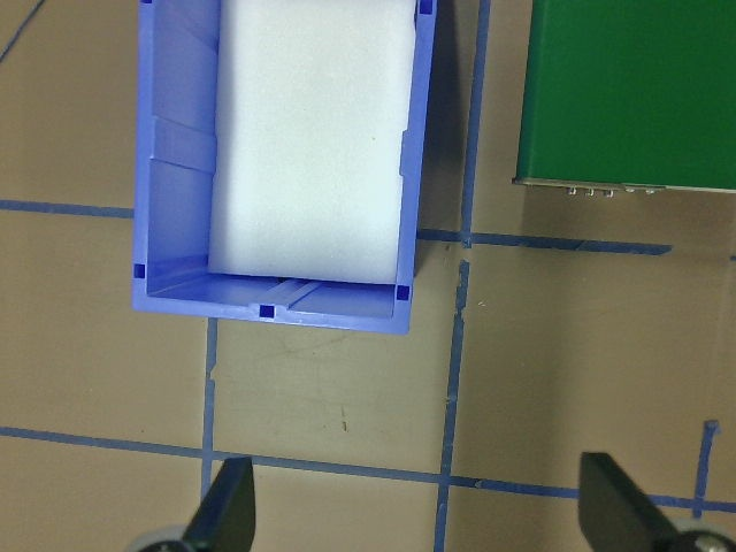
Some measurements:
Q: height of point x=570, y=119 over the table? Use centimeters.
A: Its height is 7.0 centimeters.
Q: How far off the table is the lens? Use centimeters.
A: It's 50.4 centimeters up.
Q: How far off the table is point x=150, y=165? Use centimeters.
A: Its height is 13.5 centimeters.
